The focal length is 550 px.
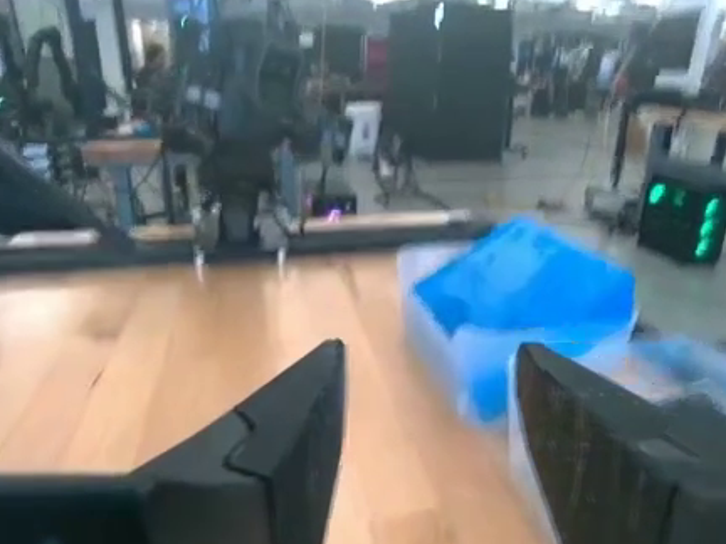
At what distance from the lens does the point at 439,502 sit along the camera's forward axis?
0.324m

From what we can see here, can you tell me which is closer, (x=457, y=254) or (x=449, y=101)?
(x=457, y=254)

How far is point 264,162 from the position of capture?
2.310 ft

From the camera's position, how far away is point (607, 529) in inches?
2.84

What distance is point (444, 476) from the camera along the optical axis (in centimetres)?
34.6

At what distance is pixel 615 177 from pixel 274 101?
15.223ft

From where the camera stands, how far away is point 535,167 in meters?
4.869

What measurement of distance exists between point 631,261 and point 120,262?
133.50 inches

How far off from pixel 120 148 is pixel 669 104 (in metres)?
3.398

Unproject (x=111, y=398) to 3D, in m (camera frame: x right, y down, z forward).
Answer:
(-0.198, 0.100, 0.433)

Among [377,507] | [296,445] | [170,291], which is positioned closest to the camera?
[296,445]

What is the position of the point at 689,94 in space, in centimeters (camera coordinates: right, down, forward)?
(220.1, -119.4, 356.5)

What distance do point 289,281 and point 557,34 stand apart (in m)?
4.637

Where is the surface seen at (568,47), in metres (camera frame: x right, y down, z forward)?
(1.729, -1.882, 4.499)

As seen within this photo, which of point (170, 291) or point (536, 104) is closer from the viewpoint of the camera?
point (170, 291)

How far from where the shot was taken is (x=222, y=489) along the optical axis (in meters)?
0.043

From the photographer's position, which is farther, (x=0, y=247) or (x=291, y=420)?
(x=0, y=247)

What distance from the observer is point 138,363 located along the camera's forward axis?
484 millimetres

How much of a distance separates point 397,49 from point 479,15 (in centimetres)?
70.7

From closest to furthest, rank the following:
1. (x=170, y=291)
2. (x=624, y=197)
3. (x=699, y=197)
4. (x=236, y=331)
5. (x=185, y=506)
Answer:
(x=185, y=506) → (x=236, y=331) → (x=170, y=291) → (x=699, y=197) → (x=624, y=197)

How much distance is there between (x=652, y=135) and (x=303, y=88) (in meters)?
3.895

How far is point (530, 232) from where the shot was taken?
1.586 ft

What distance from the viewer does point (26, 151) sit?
1.914 m
